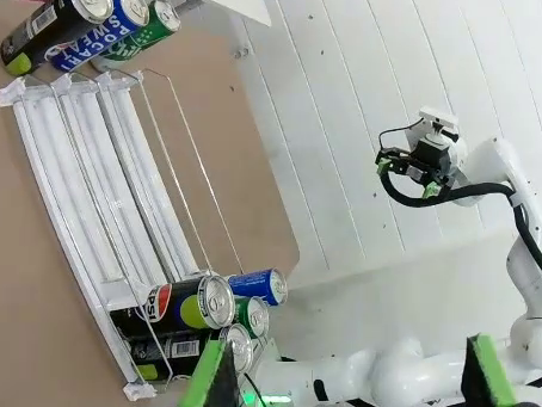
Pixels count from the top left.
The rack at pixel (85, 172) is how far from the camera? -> 48.4 centimeters.
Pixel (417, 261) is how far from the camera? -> 189.3 centimeters.
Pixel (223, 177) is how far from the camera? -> 82.3 centimeters.
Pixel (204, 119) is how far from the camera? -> 81.1 centimeters.
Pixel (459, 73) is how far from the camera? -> 165.7 centimeters.
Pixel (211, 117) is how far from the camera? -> 84.2 centimeters.
